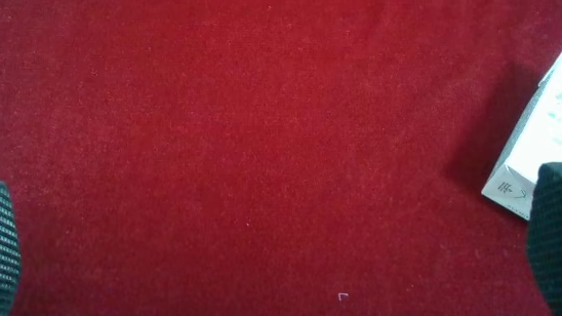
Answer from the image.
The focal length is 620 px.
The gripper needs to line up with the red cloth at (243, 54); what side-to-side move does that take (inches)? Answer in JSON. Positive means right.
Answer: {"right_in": -0.3}
